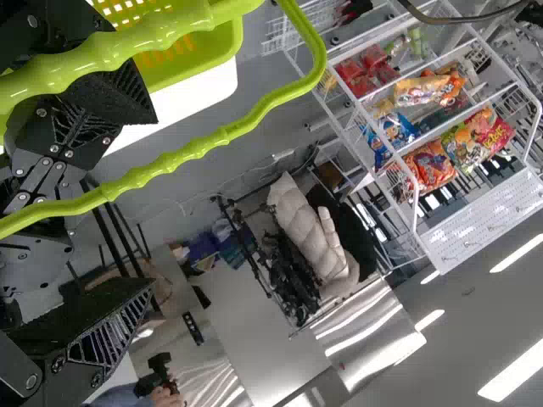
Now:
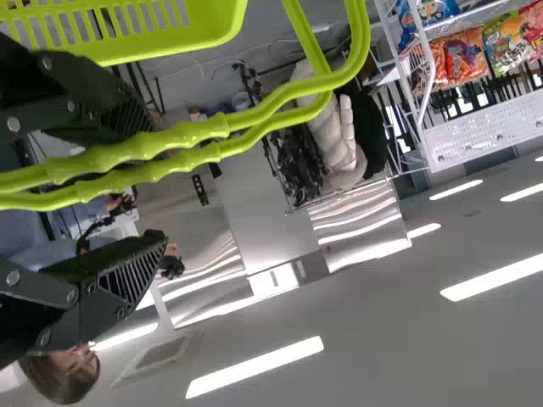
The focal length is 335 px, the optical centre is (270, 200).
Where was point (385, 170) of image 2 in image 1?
[378, 270]
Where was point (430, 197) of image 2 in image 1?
[421, 282]
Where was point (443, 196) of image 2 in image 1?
[433, 278]
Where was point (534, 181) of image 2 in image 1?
[514, 246]
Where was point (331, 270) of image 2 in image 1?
[350, 389]
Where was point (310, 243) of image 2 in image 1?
[321, 364]
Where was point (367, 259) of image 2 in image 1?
[386, 368]
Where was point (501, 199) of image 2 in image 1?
[491, 271]
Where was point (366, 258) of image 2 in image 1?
[383, 365]
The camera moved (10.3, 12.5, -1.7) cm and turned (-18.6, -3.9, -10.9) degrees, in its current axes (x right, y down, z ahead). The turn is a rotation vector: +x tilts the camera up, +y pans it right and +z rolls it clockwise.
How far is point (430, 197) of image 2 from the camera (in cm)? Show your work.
In image 1: (421, 282)
Lens distortion: small
With the camera's turn undone = (421, 282) rotated by (18.6, 3.9, 10.9) degrees = (435, 202)
Parallax in x = 435 − 430 = 5 px, too small to triangulate
Estimated depth ≈ 739.1 cm
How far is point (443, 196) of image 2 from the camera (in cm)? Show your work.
In image 1: (433, 278)
Lens distortion: small
With the camera's turn undone = (433, 278) rotated by (18.6, 3.9, 10.9) degrees = (448, 201)
Parallax in x = 448 − 443 = 5 px, too small to triangulate
Estimated depth ≈ 711.1 cm
